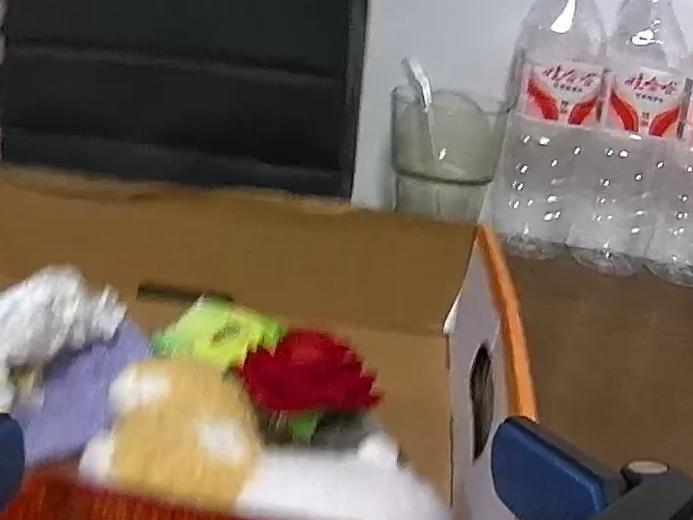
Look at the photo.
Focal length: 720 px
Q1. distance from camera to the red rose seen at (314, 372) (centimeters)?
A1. 26.9 cm.

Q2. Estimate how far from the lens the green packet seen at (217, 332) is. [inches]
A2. 13.7 in.

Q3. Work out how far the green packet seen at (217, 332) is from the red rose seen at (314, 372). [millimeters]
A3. 90 mm.

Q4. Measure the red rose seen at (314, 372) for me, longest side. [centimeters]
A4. 5.1 cm.

